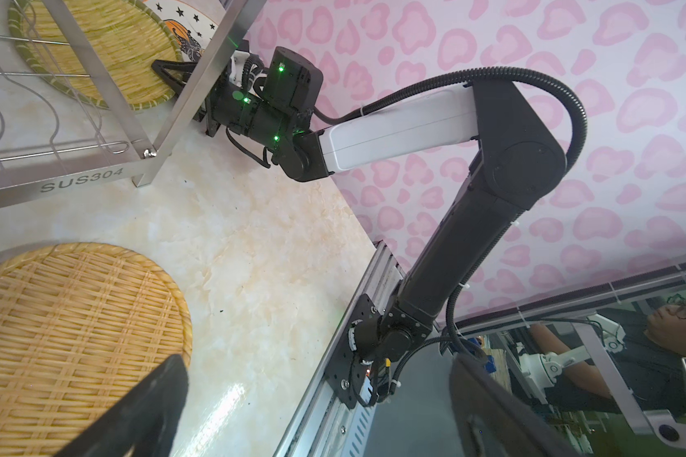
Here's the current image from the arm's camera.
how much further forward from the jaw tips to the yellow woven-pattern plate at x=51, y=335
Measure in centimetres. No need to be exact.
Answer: Approx. 10 cm.
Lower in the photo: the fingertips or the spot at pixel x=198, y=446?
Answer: In the photo, the spot at pixel x=198, y=446 appears lower than the fingertips.
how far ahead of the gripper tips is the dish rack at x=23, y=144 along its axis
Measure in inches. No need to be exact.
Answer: The dish rack at x=23, y=144 is 8 in ahead.
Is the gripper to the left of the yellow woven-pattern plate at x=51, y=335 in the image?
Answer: No
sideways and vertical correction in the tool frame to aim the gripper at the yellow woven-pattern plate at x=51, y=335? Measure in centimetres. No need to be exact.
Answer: Move 22 cm to the left and 10 cm down.
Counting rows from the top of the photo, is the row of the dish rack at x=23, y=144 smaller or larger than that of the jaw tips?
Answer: The row number is smaller for the dish rack at x=23, y=144.
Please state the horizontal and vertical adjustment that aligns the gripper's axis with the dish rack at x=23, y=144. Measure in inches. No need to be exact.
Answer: Aligning the claw with the dish rack at x=23, y=144 in the gripper frame takes 11 in to the left and 1 in up.
